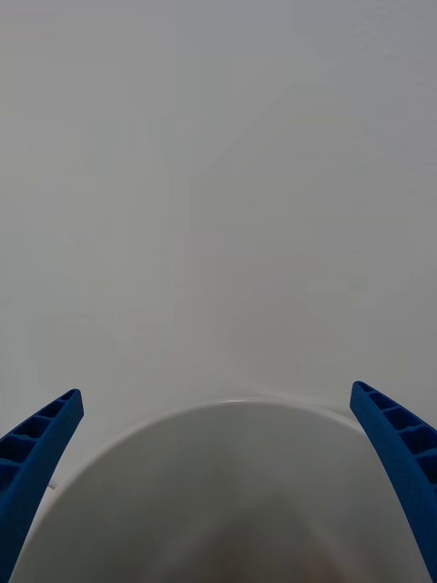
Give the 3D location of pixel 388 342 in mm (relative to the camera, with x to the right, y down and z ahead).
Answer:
(100, 29, 208)

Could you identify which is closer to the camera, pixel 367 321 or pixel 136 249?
pixel 367 321

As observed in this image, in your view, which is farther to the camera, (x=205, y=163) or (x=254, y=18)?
(x=205, y=163)

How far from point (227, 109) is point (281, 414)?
20.3 centimetres

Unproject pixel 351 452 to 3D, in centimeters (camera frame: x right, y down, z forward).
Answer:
(8.2, 9.8, 21.7)

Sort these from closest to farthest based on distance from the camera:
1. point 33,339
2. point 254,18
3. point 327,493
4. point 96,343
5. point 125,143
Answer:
point 254,18
point 327,493
point 125,143
point 96,343
point 33,339

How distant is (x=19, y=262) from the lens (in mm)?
396

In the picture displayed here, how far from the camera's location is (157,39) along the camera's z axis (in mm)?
230

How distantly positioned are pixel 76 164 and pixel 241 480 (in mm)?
286

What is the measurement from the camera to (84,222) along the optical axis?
0.319m

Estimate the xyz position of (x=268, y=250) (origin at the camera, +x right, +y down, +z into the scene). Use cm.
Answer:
(3.3, -2.7, 23.3)

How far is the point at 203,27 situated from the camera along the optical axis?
0.212 m

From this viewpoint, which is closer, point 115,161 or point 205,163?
point 205,163

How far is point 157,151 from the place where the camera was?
10.05 inches

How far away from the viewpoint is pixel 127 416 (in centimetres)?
37.7

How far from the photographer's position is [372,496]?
0.671 ft

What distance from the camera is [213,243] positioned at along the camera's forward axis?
0.254 meters

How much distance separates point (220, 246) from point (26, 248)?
0.244 m

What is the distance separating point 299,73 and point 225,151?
0.060 metres

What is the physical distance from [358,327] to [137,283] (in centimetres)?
18.1

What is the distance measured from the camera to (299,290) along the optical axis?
0.749ft

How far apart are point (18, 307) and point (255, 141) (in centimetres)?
35.5

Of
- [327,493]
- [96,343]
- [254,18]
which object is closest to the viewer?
[254,18]
